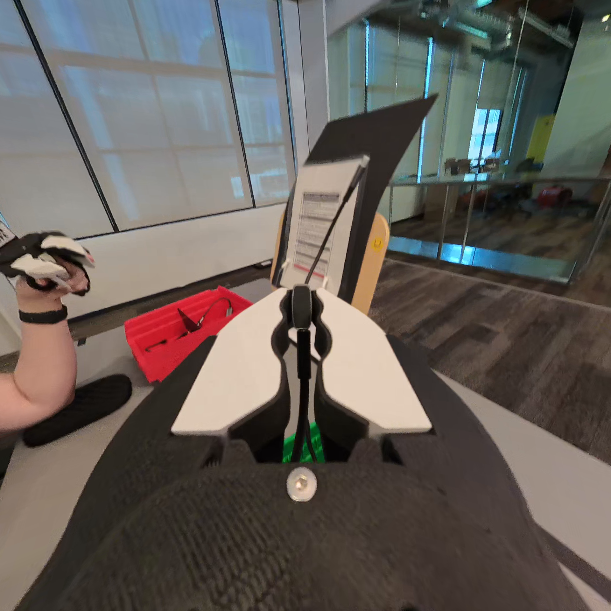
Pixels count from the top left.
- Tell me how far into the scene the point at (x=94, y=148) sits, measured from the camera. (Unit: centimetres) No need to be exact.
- 232 centimetres
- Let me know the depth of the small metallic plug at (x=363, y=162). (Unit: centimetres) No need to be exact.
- 43 centimetres
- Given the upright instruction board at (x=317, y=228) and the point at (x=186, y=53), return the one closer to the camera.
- the upright instruction board at (x=317, y=228)
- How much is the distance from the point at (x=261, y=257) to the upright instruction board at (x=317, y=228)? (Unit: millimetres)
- 3123 millimetres
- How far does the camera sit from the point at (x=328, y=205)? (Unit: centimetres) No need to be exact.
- 52 centimetres
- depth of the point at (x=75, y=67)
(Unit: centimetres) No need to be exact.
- 211 centimetres
